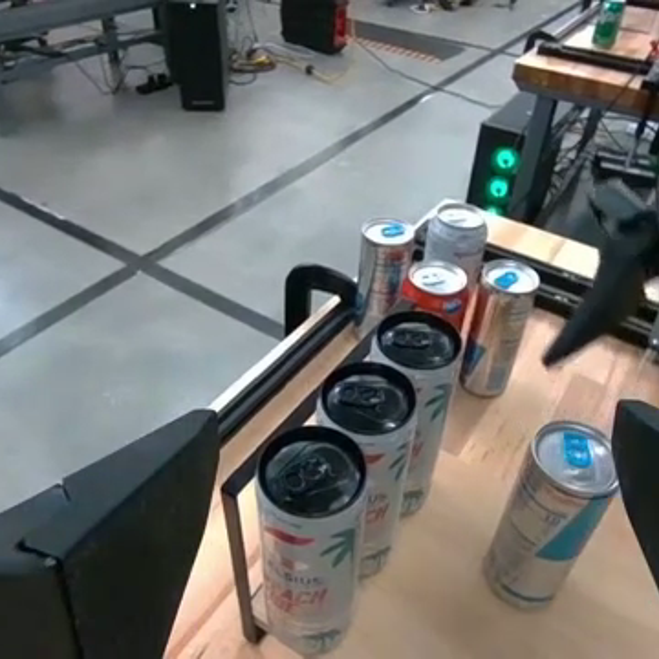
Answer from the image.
Prompt: Find the gripper displacement, left-right and up-down in the camera view, that aligns it with the black-topped can near (313, 475).
Response: left by 0.03 m; down by 0.11 m

Prompt: If I wanted my jaws lined up with the red can near (436, 291), how far would I slide sideways?
Response: right by 0.07 m

Prompt: Along the tool's pointing axis, how far past the tip is the black-topped can near (313, 475)?
Response: around 0.15 m

Prompt: distance from camera to the red can near (436, 291)?
Response: around 0.54 m

